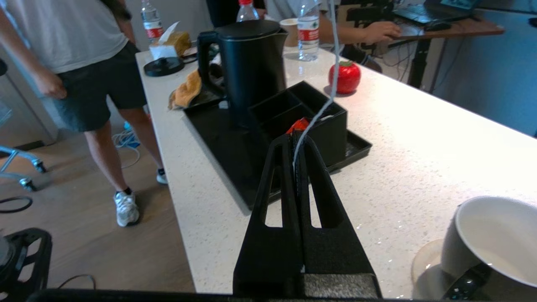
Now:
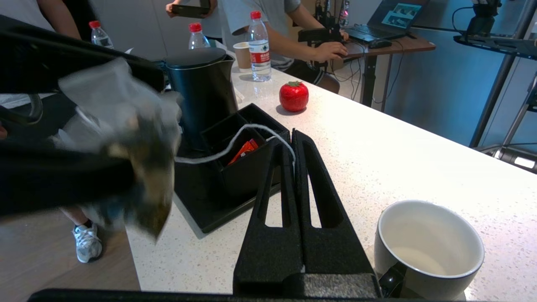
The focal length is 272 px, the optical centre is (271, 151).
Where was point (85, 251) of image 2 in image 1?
[124, 215]
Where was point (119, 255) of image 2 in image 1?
[154, 223]
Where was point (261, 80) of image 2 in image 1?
[307, 59]
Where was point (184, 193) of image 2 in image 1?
[231, 169]
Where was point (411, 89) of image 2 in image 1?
[465, 78]
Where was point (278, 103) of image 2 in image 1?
[326, 84]
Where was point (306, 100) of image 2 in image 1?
[357, 81]
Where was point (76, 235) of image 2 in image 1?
[117, 200]
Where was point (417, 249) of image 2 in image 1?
[493, 251]
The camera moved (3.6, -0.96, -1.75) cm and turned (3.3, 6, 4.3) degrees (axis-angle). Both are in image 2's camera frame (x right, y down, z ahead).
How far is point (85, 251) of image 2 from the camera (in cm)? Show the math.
Same point in image 1: (124, 215)
Lens distortion: small
With the camera's turn undone = (124, 215) rotated by (-3.3, -6, -4.3) degrees = (88, 250)
Disparity in x = 88 − 85 = 3 px, too small to triangulate
Estimated depth ≈ 136.0 cm
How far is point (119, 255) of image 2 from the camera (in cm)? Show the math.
Same point in image 1: (154, 223)
Lens distortion: small
With the camera's turn undone = (154, 223) rotated by (-3.3, -6, -4.3) degrees = (123, 255)
Disparity in x = 123 − 119 = 4 px, too small to triangulate
Estimated depth ≈ 139.5 cm
